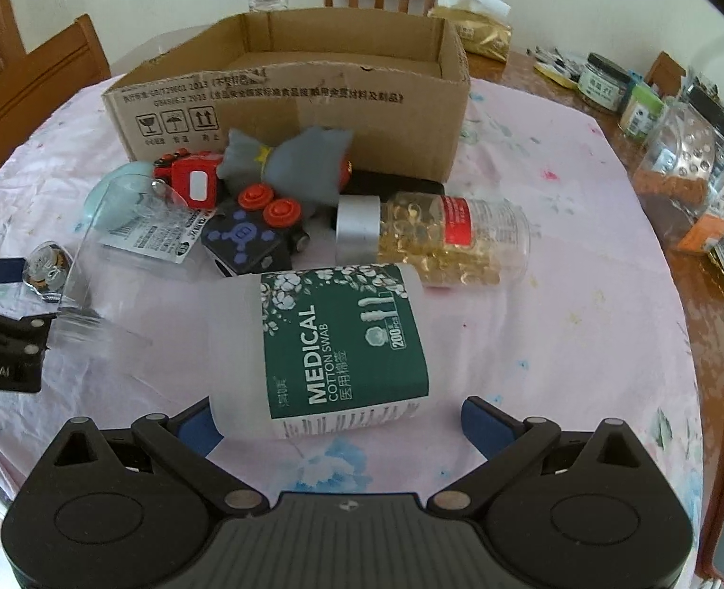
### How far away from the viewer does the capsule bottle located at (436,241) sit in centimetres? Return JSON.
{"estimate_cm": 15.1}

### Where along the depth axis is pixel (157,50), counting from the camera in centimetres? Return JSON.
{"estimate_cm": 44.3}

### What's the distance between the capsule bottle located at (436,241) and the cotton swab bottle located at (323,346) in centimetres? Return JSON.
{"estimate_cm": 7.0}

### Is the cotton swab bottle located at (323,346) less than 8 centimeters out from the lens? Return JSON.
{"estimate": false}

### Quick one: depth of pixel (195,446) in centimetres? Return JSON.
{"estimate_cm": 9.4}

